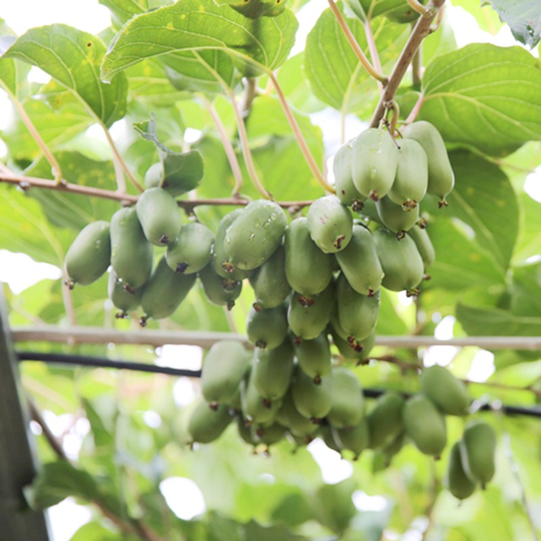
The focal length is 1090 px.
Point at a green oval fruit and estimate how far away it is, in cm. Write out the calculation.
Pixel: (130, 249)
Endpoints: (123, 208), (136, 289)
Apparent span = √((136 - 123)² + (289 - 208)²) = 82 px
True span ≈ 3.2 cm
Depth = focal length · true span / apparent span = 1090 · 3.2 / 82 = 42.5 cm
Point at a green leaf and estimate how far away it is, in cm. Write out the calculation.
Pixel: (74, 66)
Endpoints: (28, 31), (124, 107)
Apparent span = √((124 - 28)² + (107 - 31)²) = 122 px
True span ≈ 5.3 cm
Depth = focal length · true span / apparent span = 1090 · 5.3 / 122 = 47.4 cm
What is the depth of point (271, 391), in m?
0.455
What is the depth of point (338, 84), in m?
0.519
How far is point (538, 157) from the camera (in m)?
0.617
